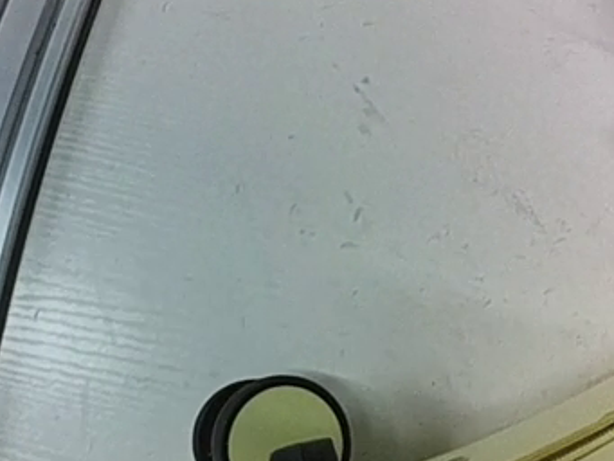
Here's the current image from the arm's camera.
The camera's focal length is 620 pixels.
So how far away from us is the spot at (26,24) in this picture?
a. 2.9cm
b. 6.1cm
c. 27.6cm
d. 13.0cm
c
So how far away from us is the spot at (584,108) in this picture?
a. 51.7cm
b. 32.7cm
b
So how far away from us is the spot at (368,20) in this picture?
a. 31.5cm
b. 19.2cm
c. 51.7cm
a
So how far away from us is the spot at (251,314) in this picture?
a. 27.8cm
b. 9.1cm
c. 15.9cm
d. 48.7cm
a
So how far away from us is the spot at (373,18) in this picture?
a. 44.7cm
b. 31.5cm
b
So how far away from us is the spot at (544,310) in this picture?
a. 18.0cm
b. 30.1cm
b
